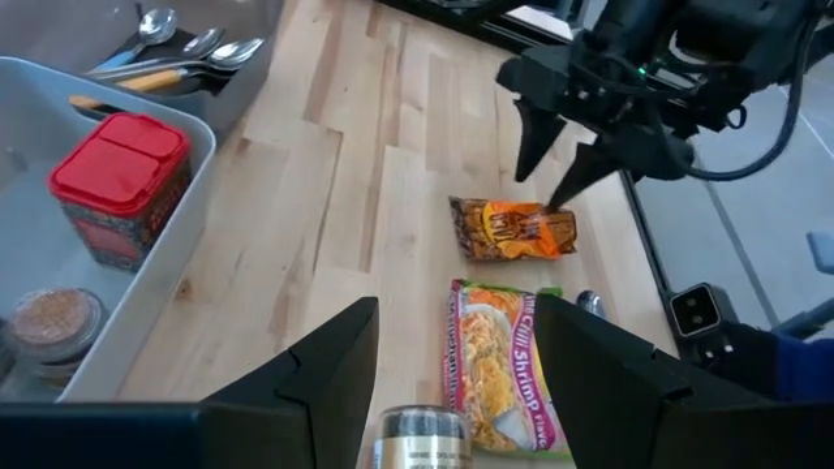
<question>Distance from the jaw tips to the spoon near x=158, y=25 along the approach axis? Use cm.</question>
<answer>34.4 cm.</answer>
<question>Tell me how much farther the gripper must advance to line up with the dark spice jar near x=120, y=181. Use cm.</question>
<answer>12.4 cm.</answer>
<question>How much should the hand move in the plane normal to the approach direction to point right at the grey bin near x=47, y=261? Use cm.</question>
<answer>Left 24.8 cm, down 4.9 cm.</answer>
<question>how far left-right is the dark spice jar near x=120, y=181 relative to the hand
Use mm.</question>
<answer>Left 172 mm.</answer>
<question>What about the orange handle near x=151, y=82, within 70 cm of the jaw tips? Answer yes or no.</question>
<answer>Yes.</answer>
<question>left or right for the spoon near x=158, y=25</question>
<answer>Left.</answer>
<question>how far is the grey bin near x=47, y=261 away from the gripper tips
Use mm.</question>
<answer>292 mm.</answer>
